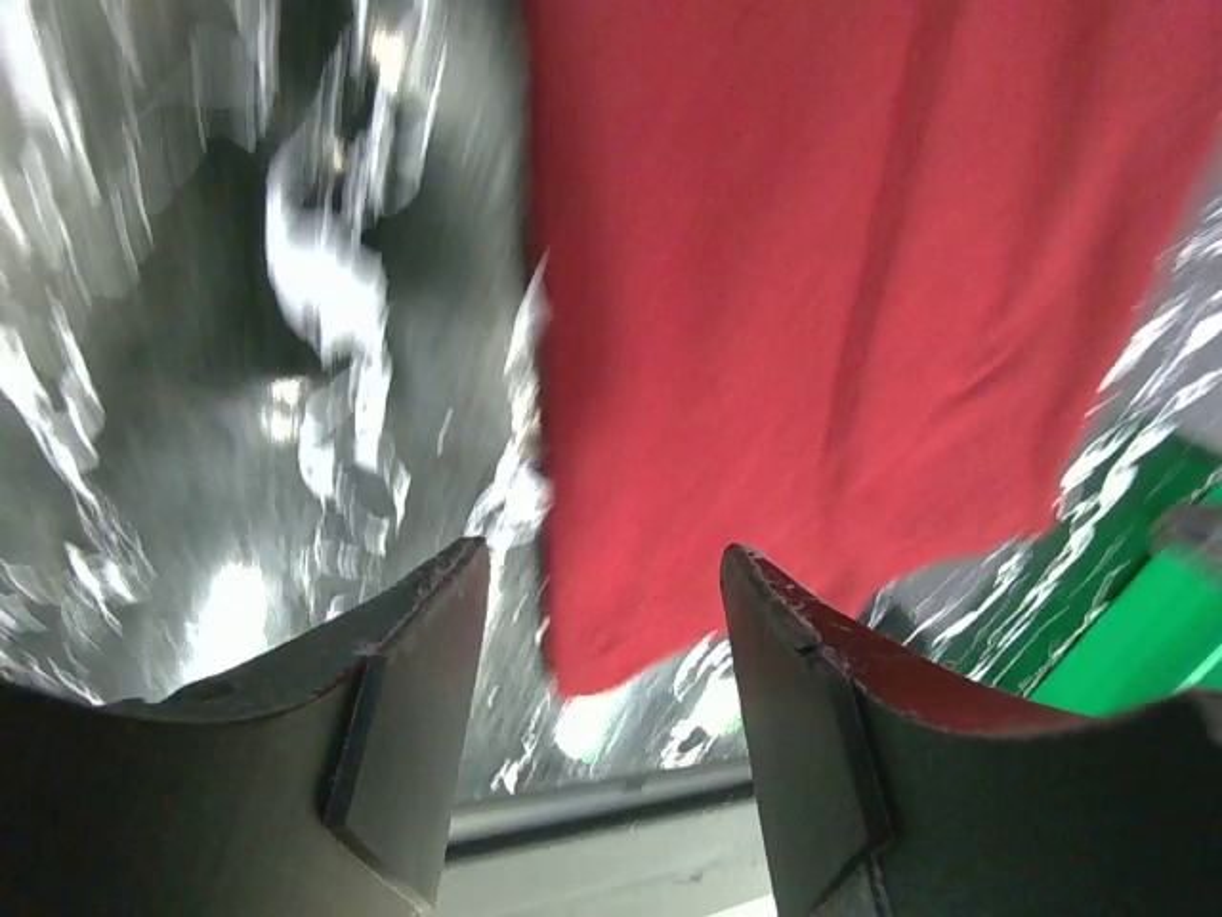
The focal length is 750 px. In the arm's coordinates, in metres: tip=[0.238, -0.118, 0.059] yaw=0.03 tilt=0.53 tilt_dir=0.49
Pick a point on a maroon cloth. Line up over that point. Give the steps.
Maroon cloth: pixel (850, 237)
Going straight down, the gripper lands at: (509, 429)
Gap right in the image: about 0.096 m
Gap up in the image: about 0.036 m
Image right, in the arm's axes = (cos(yaw), sin(yaw)) = (cos(0.03), sin(0.03)) = (1.000, 0.030)
Image up, in the arm's axes = (-sin(yaw), cos(yaw)) = (-0.030, 1.000)
Move = gap right * image right + gap up * image up = 0.096 * (1.000, 0.030) + 0.036 * (-0.030, 1.000) = (0.095, 0.039) m
Target = tip + move = (0.238, -0.118) + (0.095, 0.039) = (0.333, -0.079) m
Length of the move = sqrt(0.095^2 + 0.039^2) = 0.103 m
Lined up to begin with (within 0.02 m)? 0.103 >= 0.02, so no
